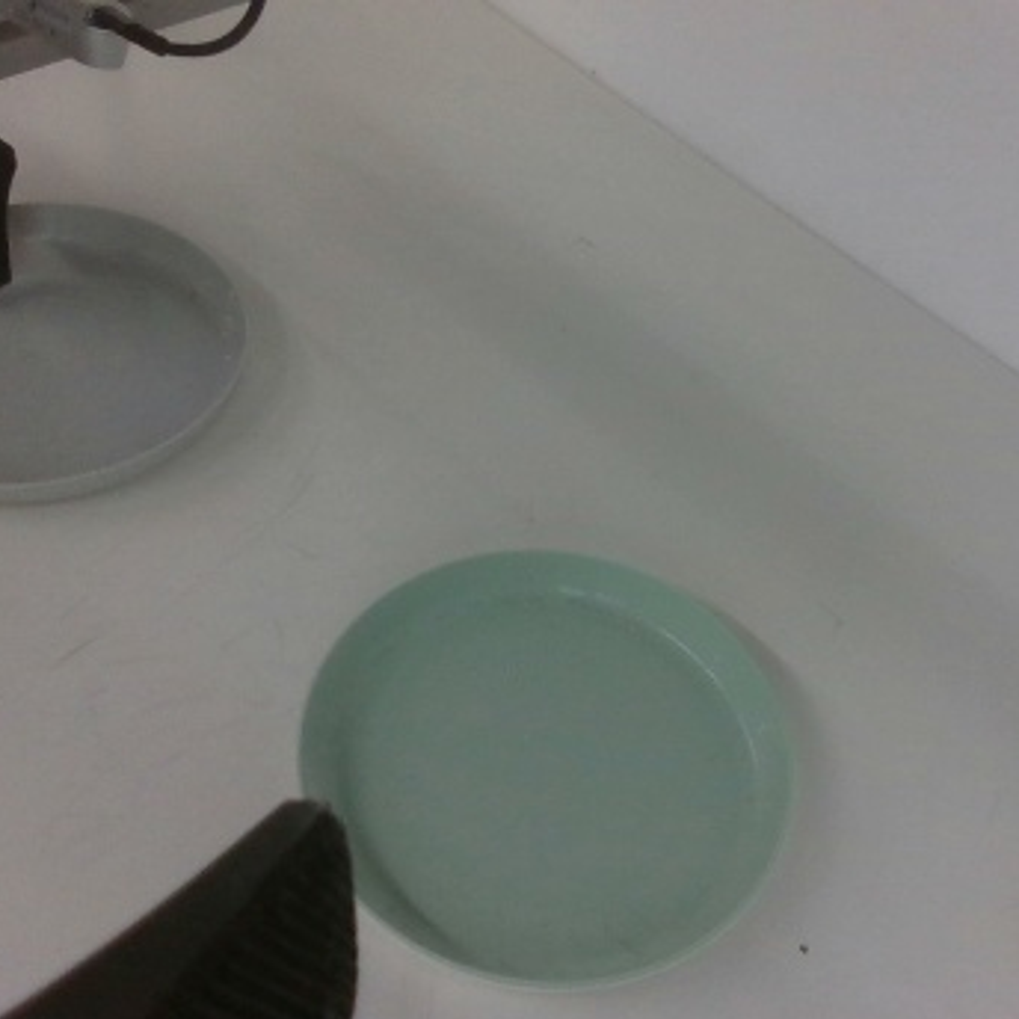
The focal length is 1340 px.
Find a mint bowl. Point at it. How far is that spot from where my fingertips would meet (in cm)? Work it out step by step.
Where the fingertips would meet: pixel (718, 887), depth ≈ 11.9 cm
Mint bowl: pixel (549, 762), depth ≈ 52.4 cm
Forward = object depth − fingertip depth = 52.4 − 11.9 = 40.5 cm
Right of the fingertips ≈ -4.3 cm
Down from the fingertips ≈ 5.9 cm
Straight-line distance = √(forward² + right² + down²) = √(40.5² + (-4.3)² + 5.9²) = 41.2 cm
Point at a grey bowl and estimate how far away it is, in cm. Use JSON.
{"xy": [22, 353], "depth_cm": 62.3}
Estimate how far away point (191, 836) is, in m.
0.490
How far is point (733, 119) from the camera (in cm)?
76.0
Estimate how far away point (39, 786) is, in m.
0.495
